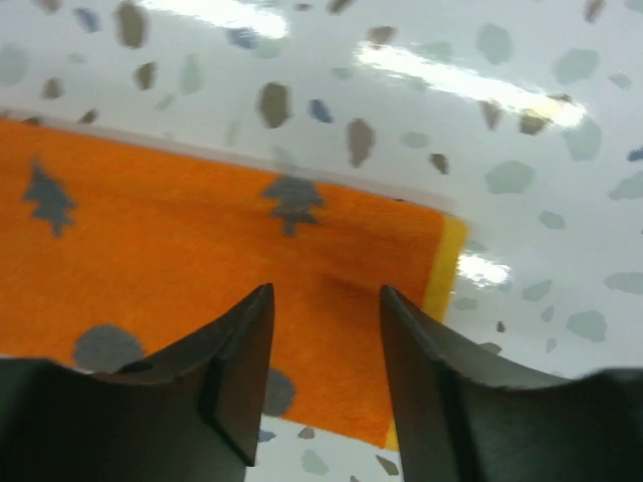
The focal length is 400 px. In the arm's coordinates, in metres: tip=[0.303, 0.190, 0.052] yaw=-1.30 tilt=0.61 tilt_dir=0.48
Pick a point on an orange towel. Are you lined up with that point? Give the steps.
Orange towel: pixel (144, 241)
Where the gripper would land if lowered vertically: (335, 269)
Error right in the image ≈ -0.093 m
Error up in the image ≈ 0.010 m
Image right, in the arm's axes = (cos(yaw), sin(yaw)) = (cos(-1.30), sin(-1.30)) = (0.267, -0.964)
Image up, in the arm's axes = (-sin(yaw), cos(yaw)) = (0.964, 0.267)
Move = error right * image right + error up * image up = -0.093 * (0.267, -0.964) + 0.010 * (0.964, 0.267) = (-0.015, 0.092) m
New position = tip + move = (0.303, 0.190) + (-0.015, 0.092) = (0.288, 0.282) m
Length of the move = sqrt((-0.015)^2 + 0.092^2) = 0.093 m
Lined up (within 0.02 m)? 0.093 >= 0.02, so no
